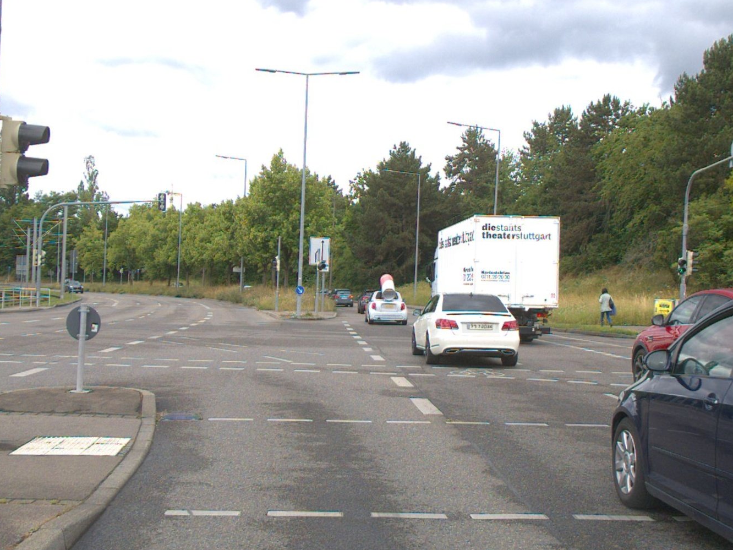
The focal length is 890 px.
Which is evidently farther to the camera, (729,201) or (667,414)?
(729,201)

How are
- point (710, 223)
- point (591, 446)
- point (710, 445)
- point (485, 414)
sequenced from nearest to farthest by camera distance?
1. point (710, 445)
2. point (591, 446)
3. point (485, 414)
4. point (710, 223)

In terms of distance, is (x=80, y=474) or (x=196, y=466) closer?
(x=80, y=474)

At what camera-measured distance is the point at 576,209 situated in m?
70.5

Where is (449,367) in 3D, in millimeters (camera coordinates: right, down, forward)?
(1641, 1742, 17557)

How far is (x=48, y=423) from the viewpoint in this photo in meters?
9.18

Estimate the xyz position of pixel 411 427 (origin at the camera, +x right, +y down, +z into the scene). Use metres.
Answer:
(0.48, 1.58, 9.62)

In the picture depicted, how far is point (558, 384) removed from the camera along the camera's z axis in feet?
47.7

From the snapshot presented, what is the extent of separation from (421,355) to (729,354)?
15.6m

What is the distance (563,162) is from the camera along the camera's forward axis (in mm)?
77991

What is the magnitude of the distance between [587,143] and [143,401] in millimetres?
65811

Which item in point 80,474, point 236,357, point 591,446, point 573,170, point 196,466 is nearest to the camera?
point 80,474

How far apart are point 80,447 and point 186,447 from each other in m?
0.99

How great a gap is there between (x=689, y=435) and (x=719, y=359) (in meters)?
0.48

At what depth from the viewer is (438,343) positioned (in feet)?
57.4

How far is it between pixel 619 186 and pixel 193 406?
61241 mm

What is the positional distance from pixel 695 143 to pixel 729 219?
23.6 ft

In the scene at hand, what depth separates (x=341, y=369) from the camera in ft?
54.0

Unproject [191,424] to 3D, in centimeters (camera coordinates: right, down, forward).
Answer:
(-192, 156, 965)

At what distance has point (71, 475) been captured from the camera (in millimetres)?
6821

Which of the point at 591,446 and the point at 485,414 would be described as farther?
the point at 485,414

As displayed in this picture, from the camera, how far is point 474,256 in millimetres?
26662

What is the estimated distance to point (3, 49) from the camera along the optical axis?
7824mm
